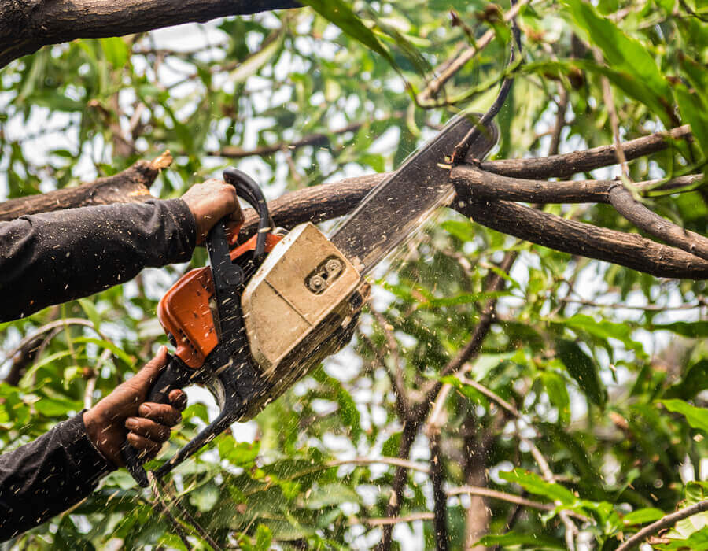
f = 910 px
The distance from the camera to the chainsaw engine housing at pixel (300, 306) comes out to one hundred thirty-five centimetres.
Point (588, 160) is at a depth of one hundred thirty-four centimetres.
In camera coordinates, the shirt sleeve cuff at pixel (83, 450) has a depth of one hundred forty-five centimetres.
The distance from the camera to the chainsaw at pixel (289, 290) comes out to one hundred thirty-five centimetres.
